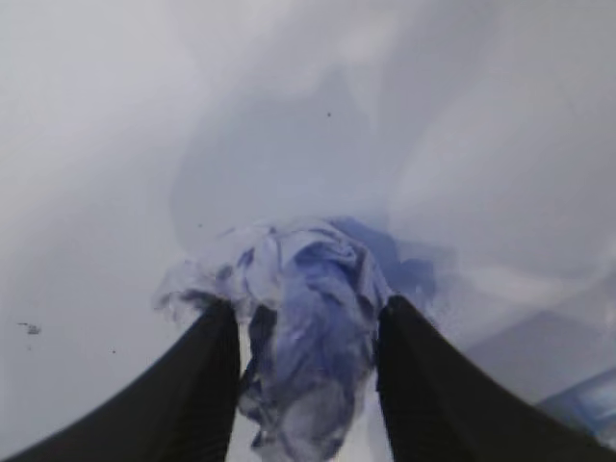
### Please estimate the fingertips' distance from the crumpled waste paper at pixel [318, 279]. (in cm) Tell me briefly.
The gap is 2.2 cm.

